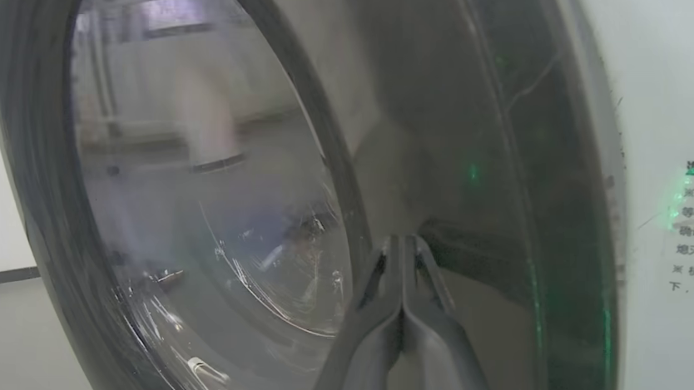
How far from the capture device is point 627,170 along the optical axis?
11.3 cm

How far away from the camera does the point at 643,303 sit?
0.392ft

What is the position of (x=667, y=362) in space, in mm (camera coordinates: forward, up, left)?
(119, -53, -101)

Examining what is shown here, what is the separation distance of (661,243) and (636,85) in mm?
47

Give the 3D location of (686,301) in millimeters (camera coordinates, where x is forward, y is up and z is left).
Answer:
(111, -32, -101)

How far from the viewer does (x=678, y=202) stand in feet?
0.348

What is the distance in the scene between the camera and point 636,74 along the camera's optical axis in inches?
4.12

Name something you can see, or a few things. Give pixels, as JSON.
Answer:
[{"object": "door", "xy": [456, 89]}]

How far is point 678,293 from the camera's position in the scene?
0.113 meters

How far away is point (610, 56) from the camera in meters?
0.108

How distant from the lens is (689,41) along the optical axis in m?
0.095

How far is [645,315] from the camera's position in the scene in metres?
0.120
